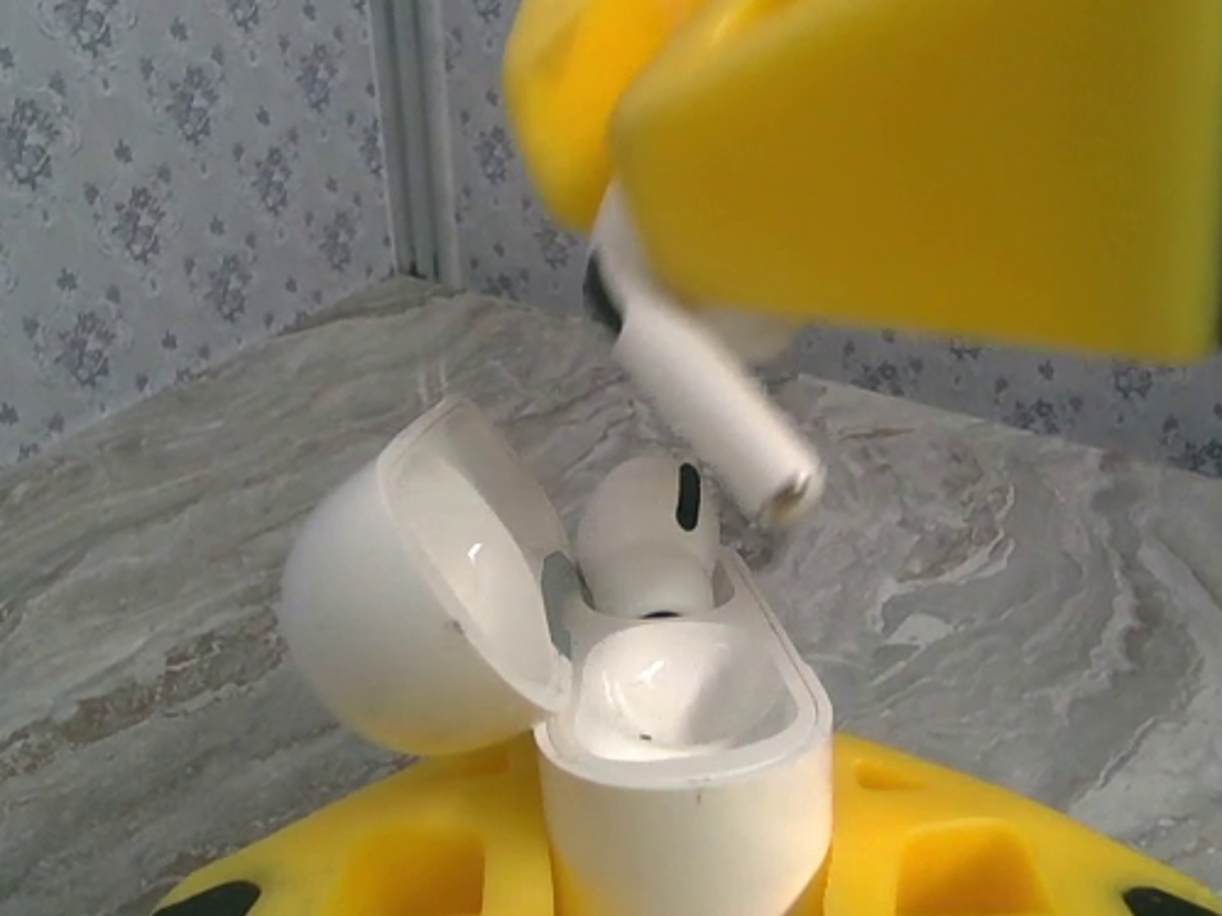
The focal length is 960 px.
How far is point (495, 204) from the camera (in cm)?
83.0
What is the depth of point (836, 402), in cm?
65.6
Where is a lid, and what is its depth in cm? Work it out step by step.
Location: (424, 571)
Edge pixels: (345, 482), (533, 724)
Apparent span = √((533 - 345)² + (724 - 482)²) = 306 px
Physical span ≈ 2.0 cm
Depth = focal length × physical span / apparent span = 960 × 2.0 / 306 = 6.3 cm
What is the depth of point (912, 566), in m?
0.506
